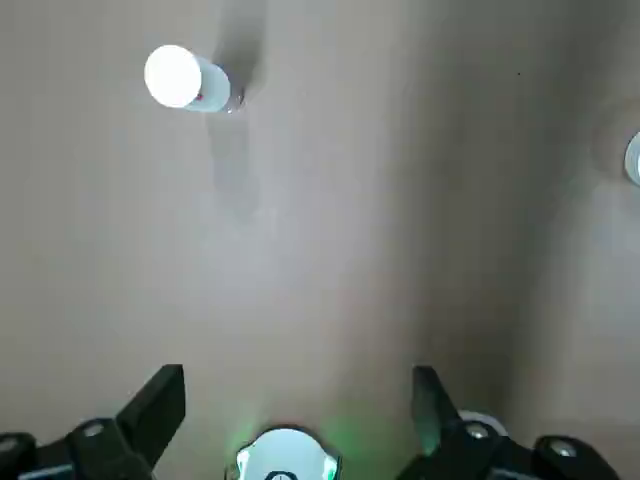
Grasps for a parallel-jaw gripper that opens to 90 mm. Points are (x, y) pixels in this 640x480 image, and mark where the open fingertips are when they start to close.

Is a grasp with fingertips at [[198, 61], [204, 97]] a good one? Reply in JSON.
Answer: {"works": false, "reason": "too_narrow"}

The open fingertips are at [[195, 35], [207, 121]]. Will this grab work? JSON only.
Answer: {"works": true}

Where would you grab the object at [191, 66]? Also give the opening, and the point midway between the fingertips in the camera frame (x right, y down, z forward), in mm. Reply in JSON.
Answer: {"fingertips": [[177, 117], [194, 43]], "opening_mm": 80, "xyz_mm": [-149, -180, 422]}

